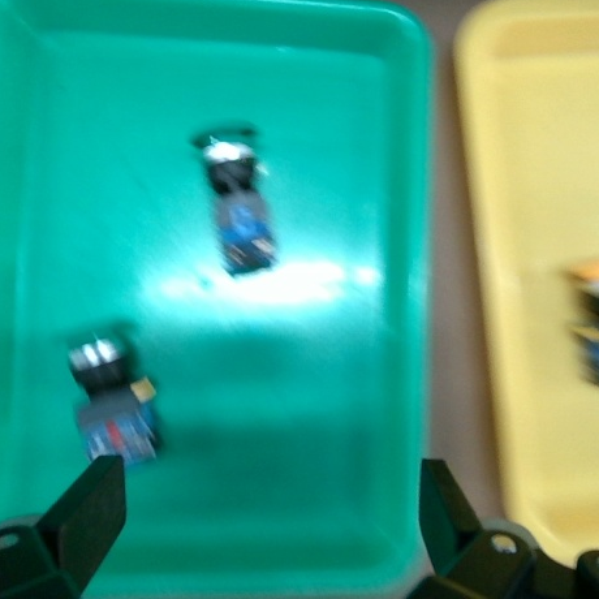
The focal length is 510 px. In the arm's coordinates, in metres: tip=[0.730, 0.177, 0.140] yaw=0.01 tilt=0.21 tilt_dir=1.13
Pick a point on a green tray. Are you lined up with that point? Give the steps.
Green tray: at (285, 370)
Spot straight below the gripper: (269, 407)
Gap right in the picture: about 0.010 m
Gap up in the picture: about 0.022 m
Picture right, in the arm's axes = (cos(yaw), sin(yaw)) = (cos(0.01), sin(0.01)) = (1.000, 0.010)
Picture up, in the arm's axes = (-sin(yaw), cos(yaw)) = (-0.010, 1.000)
Move = gap right * picture right + gap up * picture up = 0.010 * (1.000, 0.010) + 0.022 * (-0.010, 1.000) = (0.010, 0.022) m
New position = tip + move = (0.730, 0.177) + (0.010, 0.022) = (0.740, 0.199) m
Length of the move = sqrt(0.010^2 + 0.022^2) = 0.024 m
Lined up (within 0.02 m)? 0.024 >= 0.02, so no
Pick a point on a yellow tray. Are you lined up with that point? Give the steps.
Yellow tray: at (591, 91)
Spot straight below the gripper: (269, 407)
Gap right in the picture: about 0.212 m
Gap up in the picture: about 0.198 m
Picture right, in the arm's axes = (cos(yaw), sin(yaw)) = (cos(0.01), sin(0.01)) = (1.000, 0.010)
Picture up, in the arm's axes = (-sin(yaw), cos(yaw)) = (-0.010, 1.000)
Move = gap right * picture right + gap up * picture up = 0.212 * (1.000, 0.010) + 0.198 * (-0.010, 1.000) = (0.210, 0.200) m
New position = tip + move = (0.730, 0.177) + (0.210, 0.200) = (0.940, 0.377) m
Length of the move = sqrt(0.210^2 + 0.200^2) = 0.290 m
Lined up (within 0.02 m)? 0.290 >= 0.02, so no
